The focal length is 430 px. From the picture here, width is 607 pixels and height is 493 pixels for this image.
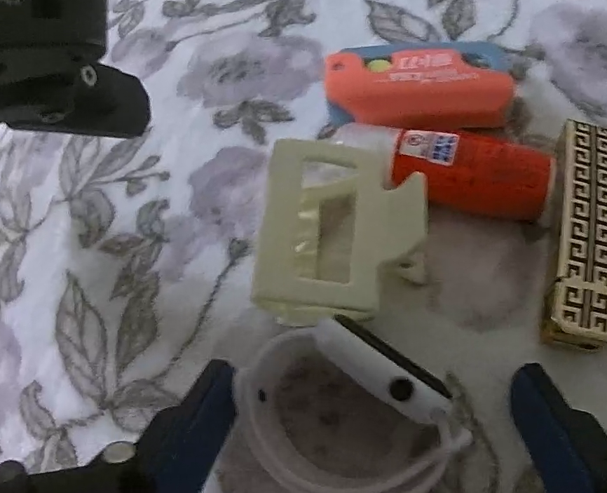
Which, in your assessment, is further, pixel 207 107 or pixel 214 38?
pixel 214 38

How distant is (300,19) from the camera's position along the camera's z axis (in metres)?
0.21

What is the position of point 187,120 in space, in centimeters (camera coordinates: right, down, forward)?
(-5.5, -5.8, 19.0)

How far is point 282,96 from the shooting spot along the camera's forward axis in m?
0.18

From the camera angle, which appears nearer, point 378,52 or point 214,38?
point 378,52

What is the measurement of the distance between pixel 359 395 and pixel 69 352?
116 mm

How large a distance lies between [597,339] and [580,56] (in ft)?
0.45

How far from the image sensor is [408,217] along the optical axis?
0.11 metres

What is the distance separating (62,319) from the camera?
0.16 metres

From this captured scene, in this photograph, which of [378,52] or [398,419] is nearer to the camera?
[398,419]

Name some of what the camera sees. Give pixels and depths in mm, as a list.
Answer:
- orange-and-blue case (418,88): 141 mm
- red glue bottle (474,172): 125 mm
- gold patterned bar (584,239): 111 mm
- white smartwatch (363,407): 121 mm

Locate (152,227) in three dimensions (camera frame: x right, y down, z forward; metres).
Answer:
(-0.061, -0.008, 0.167)

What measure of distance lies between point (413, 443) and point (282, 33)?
19.4cm

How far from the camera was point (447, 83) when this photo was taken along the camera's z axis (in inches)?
5.47

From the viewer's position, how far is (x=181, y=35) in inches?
8.84

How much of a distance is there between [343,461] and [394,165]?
0.09m

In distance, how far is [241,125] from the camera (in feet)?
0.59

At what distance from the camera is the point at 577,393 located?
10.5 cm
